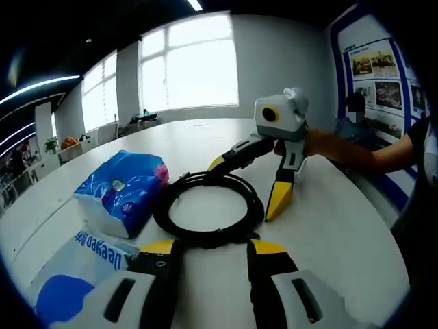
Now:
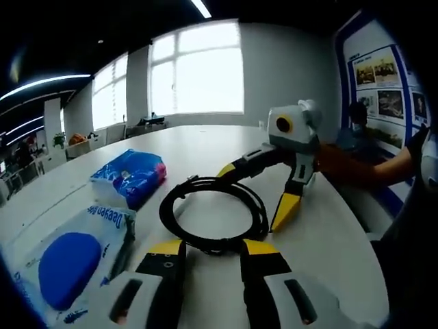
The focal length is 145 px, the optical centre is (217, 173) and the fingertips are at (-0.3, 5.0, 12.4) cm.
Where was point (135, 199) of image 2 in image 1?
[134, 219]
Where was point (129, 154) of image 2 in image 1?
[121, 157]
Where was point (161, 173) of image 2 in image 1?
[163, 178]
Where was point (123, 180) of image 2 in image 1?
[116, 194]
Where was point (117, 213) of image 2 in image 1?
[113, 251]
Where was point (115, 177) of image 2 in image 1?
[104, 191]
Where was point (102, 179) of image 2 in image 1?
[87, 196]
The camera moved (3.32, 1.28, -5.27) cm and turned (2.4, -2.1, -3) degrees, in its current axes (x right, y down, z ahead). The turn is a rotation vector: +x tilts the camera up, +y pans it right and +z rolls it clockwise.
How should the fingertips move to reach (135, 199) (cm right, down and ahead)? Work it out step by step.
In image 1: (134, 219)
Lens distortion: too large to triangulate
Estimated depth ≈ 19.0 cm
Right of the camera ≈ -12.3 cm
Down from the camera ≈ 3.9 cm
Offset = (right, down, depth) - fingertips = (-12.3, 3.9, 19.0) - (-0.3, 5.0, 12.4) = (-12.0, -1.1, 6.6) cm
Between the fingers? no
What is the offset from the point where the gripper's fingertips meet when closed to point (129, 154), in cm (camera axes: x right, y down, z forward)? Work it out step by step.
In image 1: (121, 157)
Lens distortion: too large to triangulate
Estimated depth ≈ 23.3 cm
Right of the camera ≈ -16.3 cm
Down from the camera ≈ -3.5 cm
Offset = (right, down, depth) - fingertips = (-16.3, -3.5, 23.3) - (-0.3, 5.0, 12.4) = (-16.0, -8.5, 10.9) cm
Between the fingers? no
